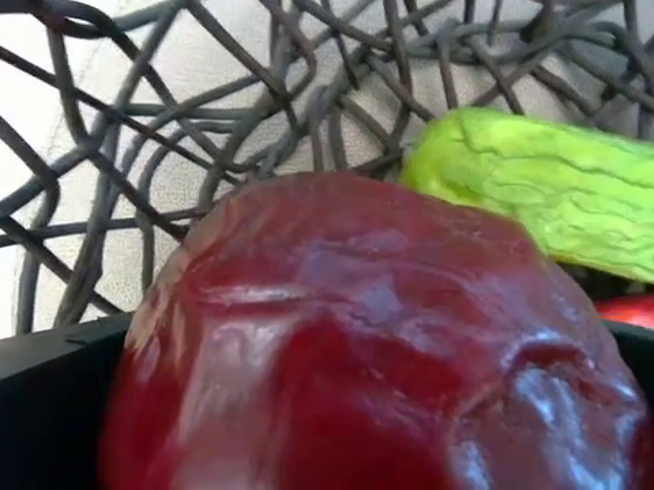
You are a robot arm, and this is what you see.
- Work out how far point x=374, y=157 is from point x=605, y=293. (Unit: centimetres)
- About 8.7 cm.
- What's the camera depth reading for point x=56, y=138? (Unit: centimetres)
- About 14.8 cm.
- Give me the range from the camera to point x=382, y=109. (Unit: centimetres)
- About 15.6 cm.
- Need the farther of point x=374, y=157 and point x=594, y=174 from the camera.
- Point x=374, y=157.
